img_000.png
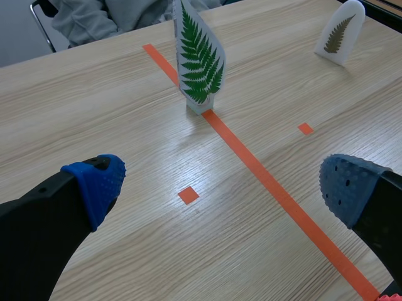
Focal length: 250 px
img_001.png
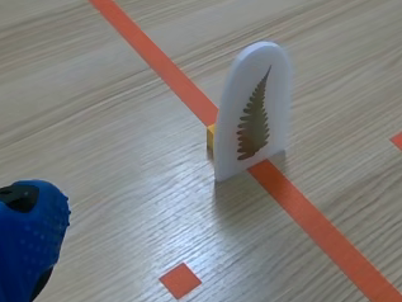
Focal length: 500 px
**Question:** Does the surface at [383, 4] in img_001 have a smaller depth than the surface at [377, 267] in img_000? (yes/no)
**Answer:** No.

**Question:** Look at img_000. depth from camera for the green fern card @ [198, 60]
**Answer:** Approximately 29.7 cm.

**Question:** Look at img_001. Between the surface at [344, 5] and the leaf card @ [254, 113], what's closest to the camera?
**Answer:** The leaf card @ [254, 113].

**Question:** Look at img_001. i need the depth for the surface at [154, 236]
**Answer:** Approximately 32.5 cm.

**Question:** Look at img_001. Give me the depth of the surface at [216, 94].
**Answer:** Approximately 40.8 cm.

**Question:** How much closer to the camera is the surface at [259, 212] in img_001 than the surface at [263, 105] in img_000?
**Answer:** 5.3 cm.

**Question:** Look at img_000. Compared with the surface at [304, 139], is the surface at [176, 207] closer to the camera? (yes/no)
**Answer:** Yes.

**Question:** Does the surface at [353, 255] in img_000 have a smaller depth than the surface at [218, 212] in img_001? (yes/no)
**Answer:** Yes.

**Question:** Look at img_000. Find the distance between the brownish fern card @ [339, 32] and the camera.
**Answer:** Approximately 41.8 cm.

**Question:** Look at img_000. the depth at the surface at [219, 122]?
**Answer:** Approximately 36.8 cm.

